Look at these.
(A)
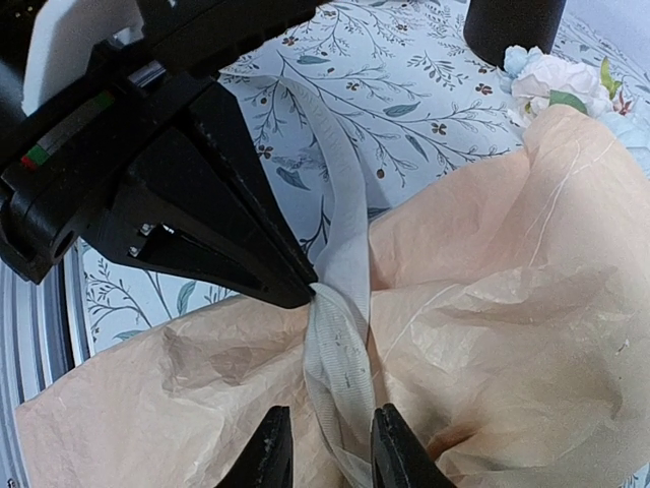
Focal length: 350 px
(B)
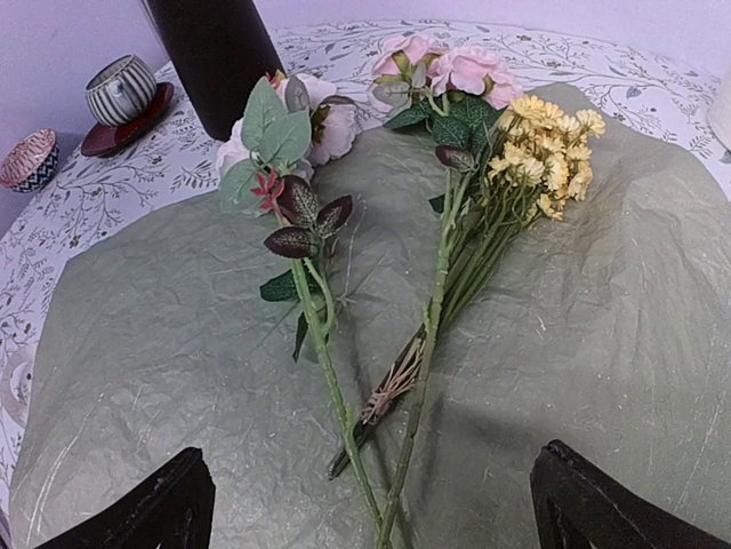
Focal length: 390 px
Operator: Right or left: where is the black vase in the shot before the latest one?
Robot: Right.
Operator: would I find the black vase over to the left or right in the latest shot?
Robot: Left.
